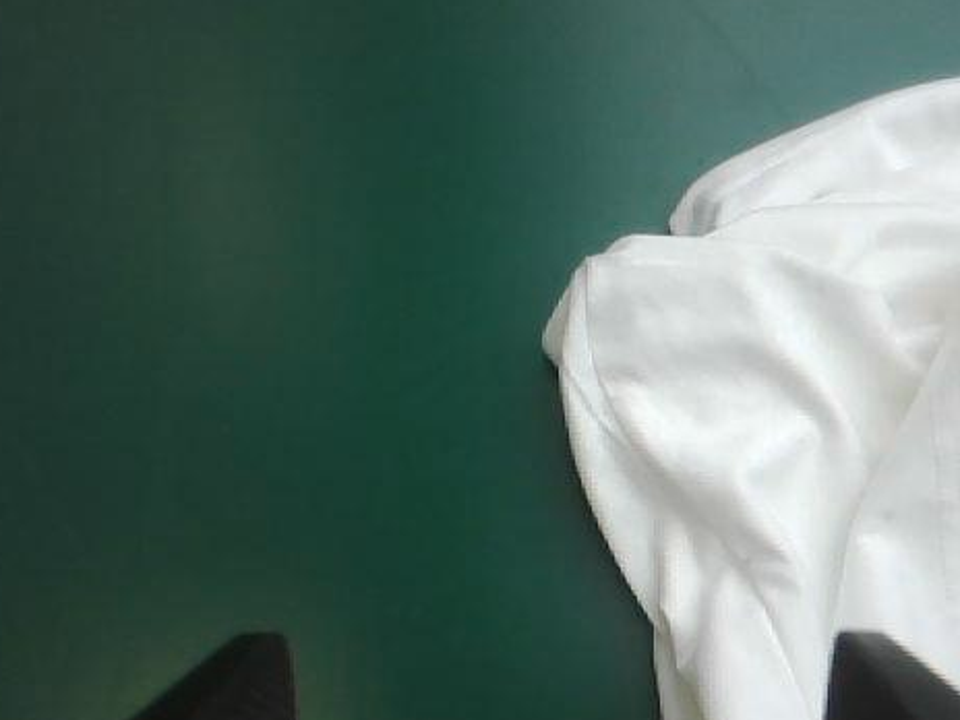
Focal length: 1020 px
Figure out whether the T-shirt at (903, 394) lies left or right of the hand. Answer: Right.
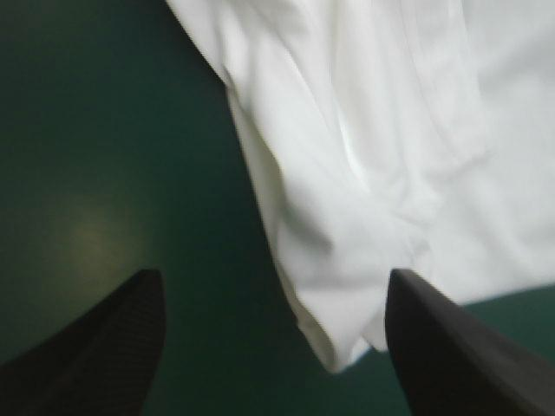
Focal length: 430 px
Figure out whether the T-shirt at (394, 120) lies left or right of the hand. Answer: Right.
